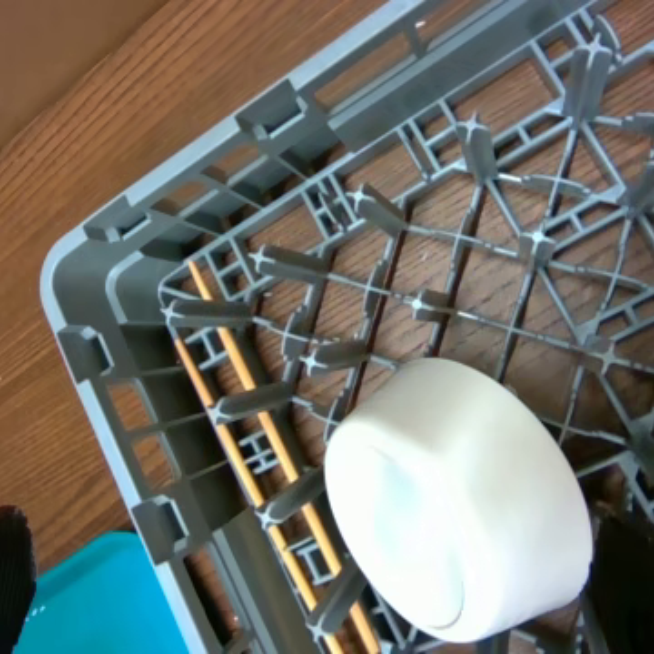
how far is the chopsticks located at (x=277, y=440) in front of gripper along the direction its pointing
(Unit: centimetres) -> Close to 20.2 centimetres.
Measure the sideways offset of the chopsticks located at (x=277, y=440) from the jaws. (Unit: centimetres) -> That's 2.0 centimetres to the left.
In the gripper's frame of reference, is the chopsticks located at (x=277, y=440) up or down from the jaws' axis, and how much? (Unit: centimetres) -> Shift 12.5 centimetres down.
